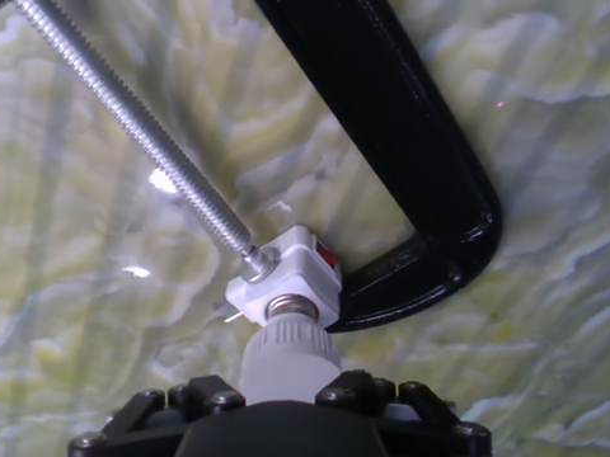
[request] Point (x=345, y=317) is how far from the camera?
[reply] It's 33 cm away.
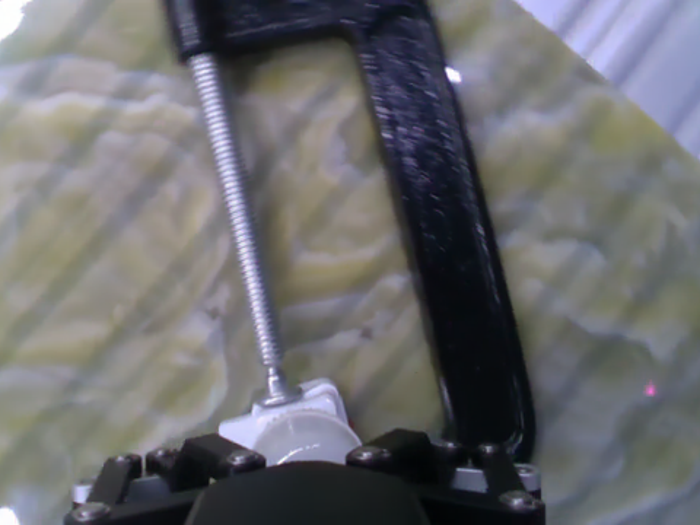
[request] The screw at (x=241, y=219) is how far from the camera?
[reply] It's 32 cm away.
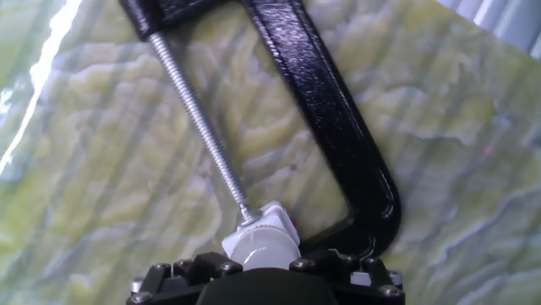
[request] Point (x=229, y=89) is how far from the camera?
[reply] It's 33 cm away.
